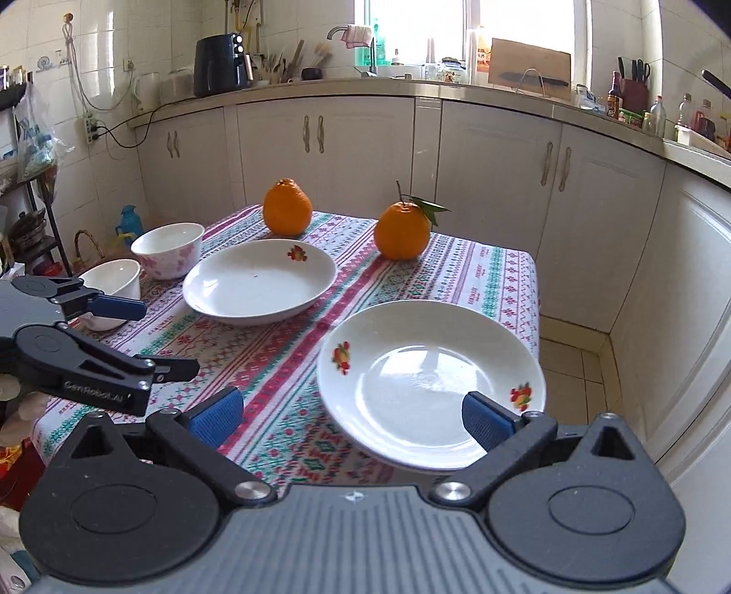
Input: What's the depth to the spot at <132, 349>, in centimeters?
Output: around 31.8 cm
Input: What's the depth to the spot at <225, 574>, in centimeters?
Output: around 3.3 cm
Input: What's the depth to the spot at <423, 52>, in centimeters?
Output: around 116.3 cm
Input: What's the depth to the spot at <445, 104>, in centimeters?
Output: around 88.5 cm
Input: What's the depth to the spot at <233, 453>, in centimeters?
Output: around 23.1 cm
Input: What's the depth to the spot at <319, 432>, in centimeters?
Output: around 25.2 cm
